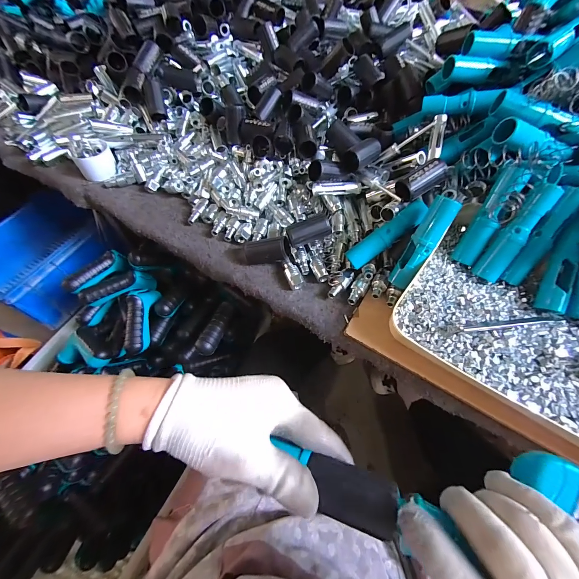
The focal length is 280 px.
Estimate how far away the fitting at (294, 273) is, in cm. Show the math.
Edges: (287, 261), (299, 289)
Actual size ~ 4.6 cm
Size in the image = sqrt((299 - 287)**2 + (289 - 261)**2) = 30 px
Distance from the camera = focal length * actual size / size in the image = 280 * 4.6 / 30 = 42.9 cm
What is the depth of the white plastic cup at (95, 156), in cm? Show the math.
Edges: (71, 159), (115, 159)
Actual size ~ 8.2 cm
Size in the image = 115 - 71 = 44 px
Distance from the camera = focal length * actual size / size in the image = 280 * 8.2 / 44 = 52.2 cm
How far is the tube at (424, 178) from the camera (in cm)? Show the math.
Edges: (397, 195), (447, 165)
Actual size ~ 7.8 cm
Size in the image = sqrt((447 - 397)**2 + (195 - 165)**2) = 58 px
Distance from the camera = focal length * actual size / size in the image = 280 * 7.8 / 58 = 37.7 cm
